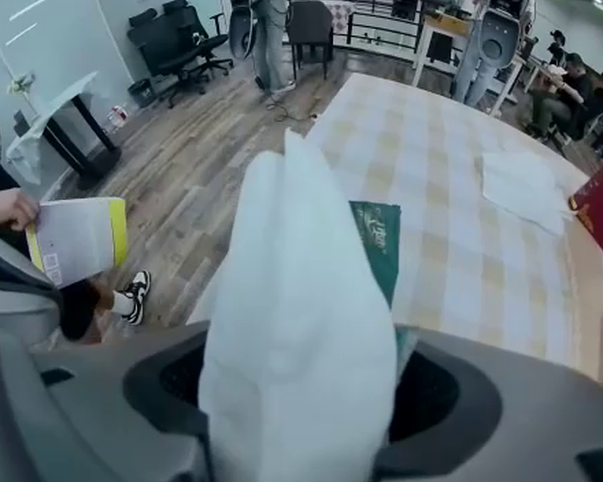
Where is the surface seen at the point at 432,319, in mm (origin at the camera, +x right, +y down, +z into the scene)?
(110, 69, 155)

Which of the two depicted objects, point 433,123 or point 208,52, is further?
point 208,52

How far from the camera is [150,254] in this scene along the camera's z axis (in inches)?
41.09

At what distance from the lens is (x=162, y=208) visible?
1186mm

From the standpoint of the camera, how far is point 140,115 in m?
1.838

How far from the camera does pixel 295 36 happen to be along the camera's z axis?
139.0cm

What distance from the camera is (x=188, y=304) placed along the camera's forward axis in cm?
91.4

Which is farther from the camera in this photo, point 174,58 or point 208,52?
point 208,52

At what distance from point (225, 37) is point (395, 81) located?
211.9cm

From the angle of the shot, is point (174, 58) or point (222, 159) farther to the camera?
point (174, 58)

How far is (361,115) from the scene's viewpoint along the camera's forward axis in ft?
0.940

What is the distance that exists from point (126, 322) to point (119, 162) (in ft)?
4.873

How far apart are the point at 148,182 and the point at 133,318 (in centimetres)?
97.8

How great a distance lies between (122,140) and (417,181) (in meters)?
2.647

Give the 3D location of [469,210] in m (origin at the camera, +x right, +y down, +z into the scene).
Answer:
(0.198, -0.033, 0.202)

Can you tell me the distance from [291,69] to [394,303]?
273.2 cm

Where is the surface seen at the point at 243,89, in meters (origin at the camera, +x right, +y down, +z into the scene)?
(-0.641, -1.614, 1.855)

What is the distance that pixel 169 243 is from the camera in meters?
1.072

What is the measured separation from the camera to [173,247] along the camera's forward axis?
1059 millimetres

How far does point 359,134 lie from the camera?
263 mm

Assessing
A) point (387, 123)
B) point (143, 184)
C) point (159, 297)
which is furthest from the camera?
point (143, 184)

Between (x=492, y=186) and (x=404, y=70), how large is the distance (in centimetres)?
297.3

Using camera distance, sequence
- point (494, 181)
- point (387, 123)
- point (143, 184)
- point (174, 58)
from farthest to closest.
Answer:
point (174, 58) → point (143, 184) → point (387, 123) → point (494, 181)
